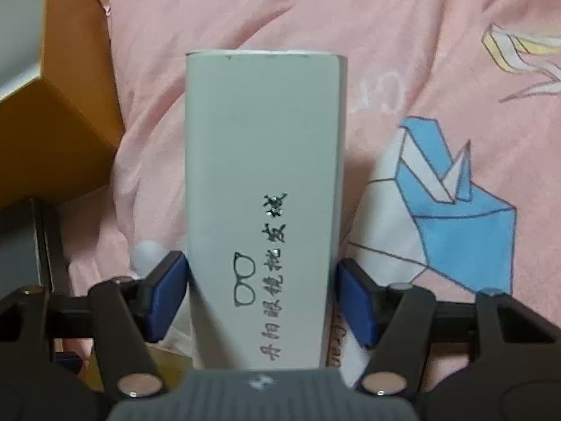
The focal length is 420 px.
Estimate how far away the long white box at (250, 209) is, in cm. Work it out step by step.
Real size ≈ 4.7 cm
Endpoints: (186, 208), (340, 212)
Size in the image = √((340 − 186)² + (212 − 208)²) = 154 px
Distance = focal length × real size / size in the image = 420 × 4.7 / 154 = 12.8 cm
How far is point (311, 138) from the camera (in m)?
0.117
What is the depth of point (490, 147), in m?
0.138
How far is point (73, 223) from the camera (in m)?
0.301
